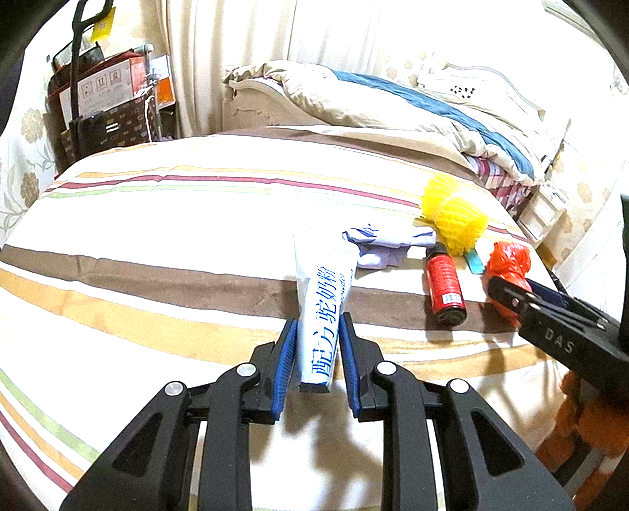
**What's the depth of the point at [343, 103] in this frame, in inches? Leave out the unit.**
18.1

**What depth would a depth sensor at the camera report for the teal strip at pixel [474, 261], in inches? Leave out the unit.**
7.8

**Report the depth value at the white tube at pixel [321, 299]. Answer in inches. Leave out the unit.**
4.3

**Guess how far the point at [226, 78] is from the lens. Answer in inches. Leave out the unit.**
41.0

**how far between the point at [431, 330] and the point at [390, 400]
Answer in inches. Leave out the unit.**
3.9

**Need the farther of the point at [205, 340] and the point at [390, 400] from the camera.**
point at [205, 340]

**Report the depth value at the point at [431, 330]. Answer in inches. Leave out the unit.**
5.7

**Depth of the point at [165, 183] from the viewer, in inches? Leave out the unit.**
8.4

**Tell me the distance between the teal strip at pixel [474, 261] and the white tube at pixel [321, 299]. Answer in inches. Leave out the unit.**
6.9

